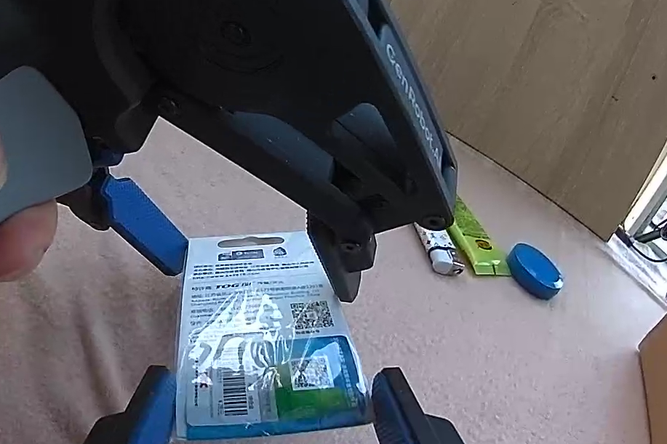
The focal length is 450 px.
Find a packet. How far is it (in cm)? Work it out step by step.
Pixel: (268, 361)
Opposite edges: (178, 340), (348, 330)
Span in the image = sqrt((348 - 178)^2 + (340 - 330)^2) = 170 px
Physical span ≈ 5.4 cm
Distance from the camera = focal length * physical span / span in the image = 450 * 5.4 / 170 = 14.3 cm
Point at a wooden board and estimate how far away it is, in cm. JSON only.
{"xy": [558, 20], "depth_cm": 38.2}
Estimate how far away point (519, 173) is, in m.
0.46
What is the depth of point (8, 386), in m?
0.14
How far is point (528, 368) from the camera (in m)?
0.23
